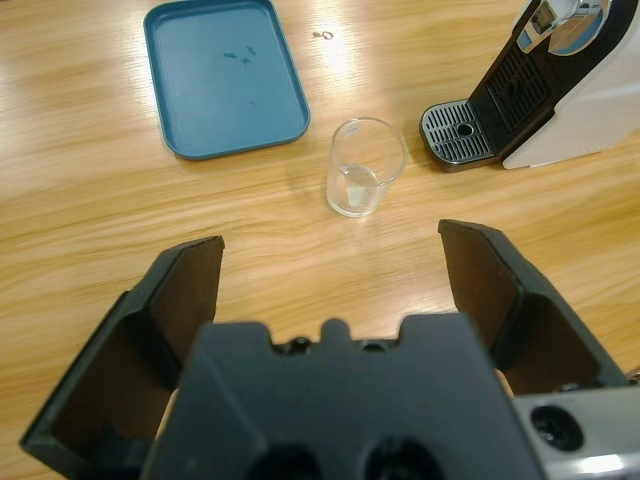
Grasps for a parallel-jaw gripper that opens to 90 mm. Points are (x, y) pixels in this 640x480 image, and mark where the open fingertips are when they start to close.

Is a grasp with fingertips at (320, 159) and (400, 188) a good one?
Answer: Yes

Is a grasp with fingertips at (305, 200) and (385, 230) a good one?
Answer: No

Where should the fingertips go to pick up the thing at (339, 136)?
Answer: [[322, 150], [404, 183]]

